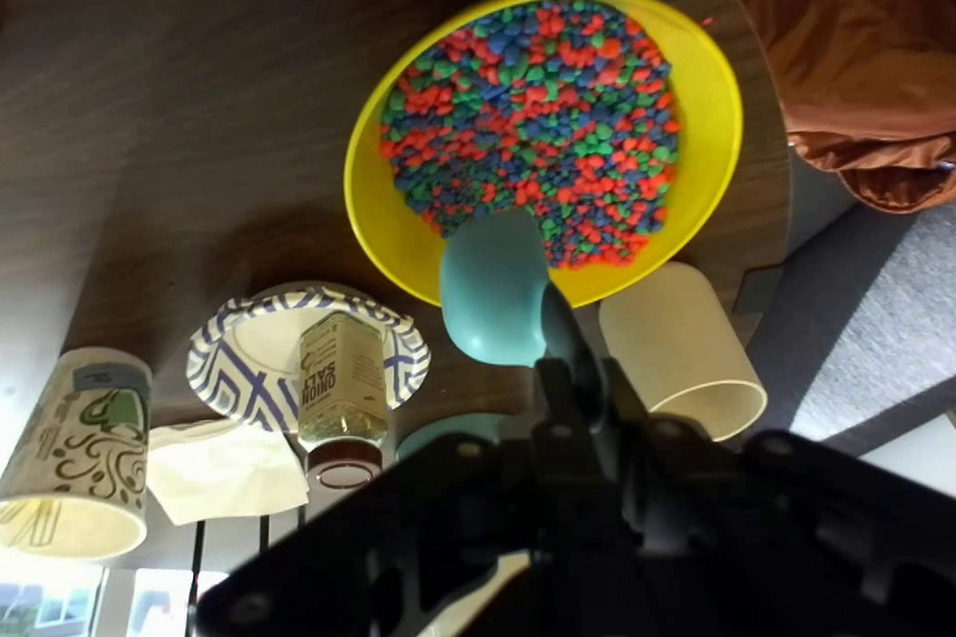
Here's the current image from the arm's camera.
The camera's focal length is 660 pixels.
which one closer to camera, the patterned paper cup located at (66, 507) or the patterned dish?

The patterned paper cup.

Roughly how long would you say the patterned paper cup located at (66, 507) is (centimeters)?

13.6 centimetres.

Give me the range from the camera to the yellow bowl. Use centimeters.

35.1 centimetres.

Quick check: how far is the yellow bowl located at (403, 245) from the patterned dish located at (243, 351) (centimeters)?

17.5 centimetres.

